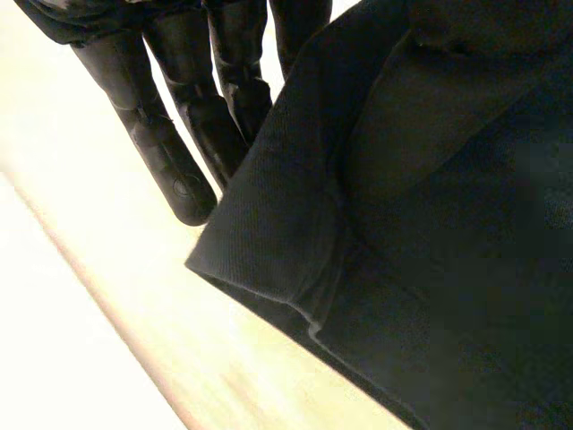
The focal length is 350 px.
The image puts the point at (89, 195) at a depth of 660 mm.
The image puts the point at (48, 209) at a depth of 673 mm.
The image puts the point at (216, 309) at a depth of 573 mm.
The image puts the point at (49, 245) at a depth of 643 mm.
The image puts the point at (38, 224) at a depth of 664 mm.
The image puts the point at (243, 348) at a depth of 554 mm.
